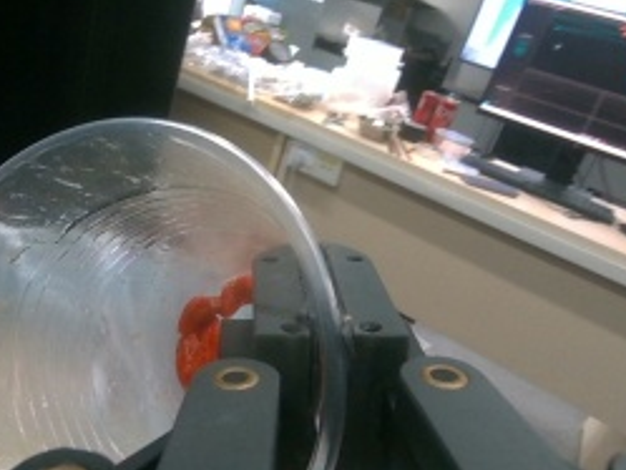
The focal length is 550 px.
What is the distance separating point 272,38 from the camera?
1.970m

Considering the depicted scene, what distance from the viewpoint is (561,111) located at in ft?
5.675

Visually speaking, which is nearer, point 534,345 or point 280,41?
point 534,345

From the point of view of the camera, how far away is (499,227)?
4.778ft

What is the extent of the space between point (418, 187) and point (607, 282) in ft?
1.667

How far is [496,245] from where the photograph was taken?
149.4 cm

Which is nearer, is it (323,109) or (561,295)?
(561,295)

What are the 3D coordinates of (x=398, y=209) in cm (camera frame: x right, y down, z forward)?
(23.7, -7.0, 158.9)

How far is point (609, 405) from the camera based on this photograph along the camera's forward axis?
4.813ft

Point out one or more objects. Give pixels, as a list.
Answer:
- bowl (89, 327)

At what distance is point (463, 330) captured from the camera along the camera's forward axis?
5.233ft

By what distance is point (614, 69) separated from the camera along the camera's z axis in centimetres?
165.0

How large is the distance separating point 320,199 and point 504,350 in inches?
26.55

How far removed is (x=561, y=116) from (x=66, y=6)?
1.415 metres

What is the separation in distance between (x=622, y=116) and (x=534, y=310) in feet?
2.102

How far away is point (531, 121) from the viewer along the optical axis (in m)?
1.770

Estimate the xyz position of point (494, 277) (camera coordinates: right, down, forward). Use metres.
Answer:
(0.479, 0.116, 1.517)
